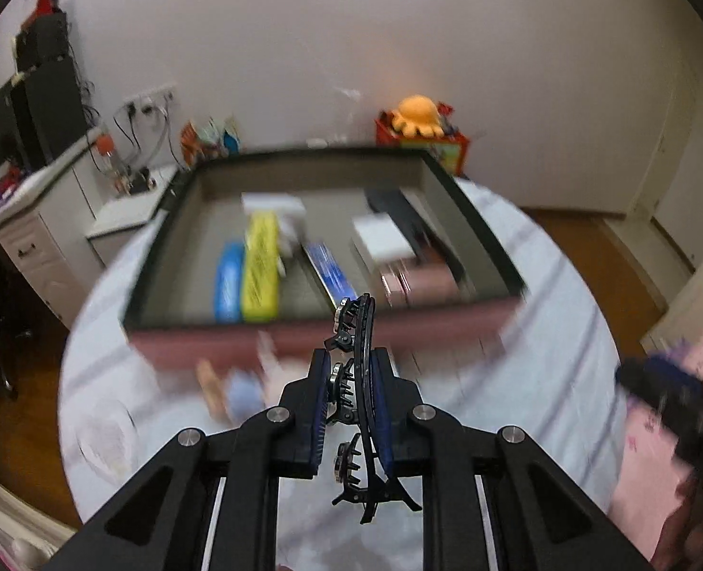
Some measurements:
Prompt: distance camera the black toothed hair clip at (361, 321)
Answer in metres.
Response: 0.118 m

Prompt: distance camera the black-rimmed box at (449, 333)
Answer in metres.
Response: 0.200 m

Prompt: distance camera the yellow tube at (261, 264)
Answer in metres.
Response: 0.209 m

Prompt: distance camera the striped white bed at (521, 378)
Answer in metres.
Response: 0.194 m

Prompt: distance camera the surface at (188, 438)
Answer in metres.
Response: 0.061 m

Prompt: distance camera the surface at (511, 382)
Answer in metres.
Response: 0.192 m

